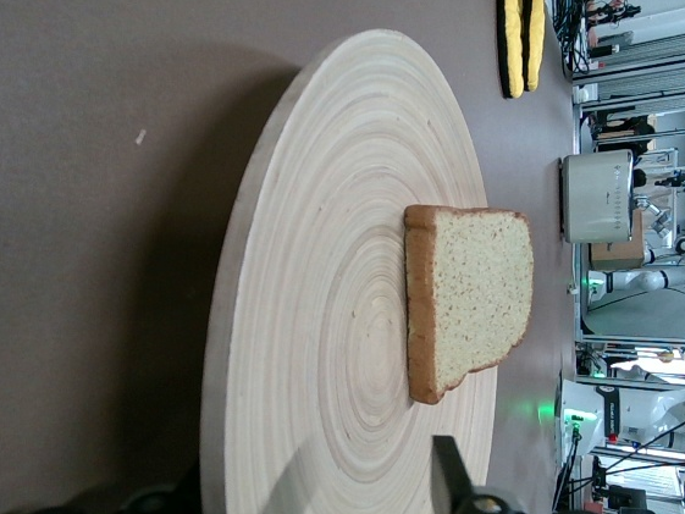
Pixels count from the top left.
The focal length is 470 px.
Please report the distance between the lens and the spot at pixel (408, 470).
1) 26.4 cm 2) 109.3 cm 3) 222.3 cm 4) 53.7 cm
=> 1
Determine the distance from the spot at pixel (275, 257) to the spot at pixel (408, 470).
1) 1.9 cm 2) 8.7 cm 3) 18.4 cm 4) 4.1 cm
=> 3
Between the spot at pixel (335, 387) and the spot at pixel (56, 68), which is at greater depth?
1) the spot at pixel (335, 387) 2) the spot at pixel (56, 68)
=> 1
Give me the depth of the spot at pixel (275, 257).
1) 13.9 cm 2) 6.8 cm
=> 1
So which is further, the spot at pixel (106, 3) or the spot at pixel (601, 448)?
1) the spot at pixel (601, 448) 2) the spot at pixel (106, 3)
=> 1
How much distance lies between the spot at pixel (601, 448) and the spot at pixel (480, 39), point to point?
1) 200.3 cm 2) 350.6 cm 3) 114.4 cm
=> 3
